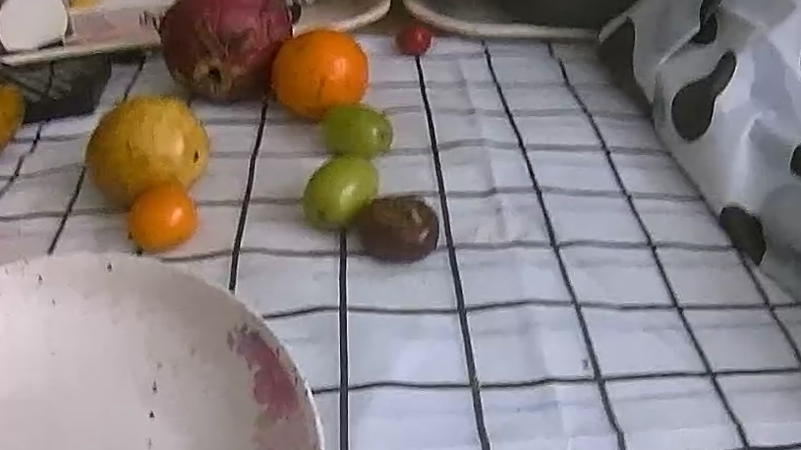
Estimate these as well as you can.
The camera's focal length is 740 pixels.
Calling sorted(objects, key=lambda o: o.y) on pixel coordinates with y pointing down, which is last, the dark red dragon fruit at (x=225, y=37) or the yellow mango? The yellow mango.
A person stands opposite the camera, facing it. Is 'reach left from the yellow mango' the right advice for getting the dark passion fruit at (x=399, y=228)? Yes.
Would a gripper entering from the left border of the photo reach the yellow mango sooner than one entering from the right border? Yes.
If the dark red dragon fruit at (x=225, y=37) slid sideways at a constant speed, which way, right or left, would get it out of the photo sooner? Left.
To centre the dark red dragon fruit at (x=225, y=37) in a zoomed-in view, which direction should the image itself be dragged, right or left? Right.
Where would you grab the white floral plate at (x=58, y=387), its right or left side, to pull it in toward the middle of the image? Right.
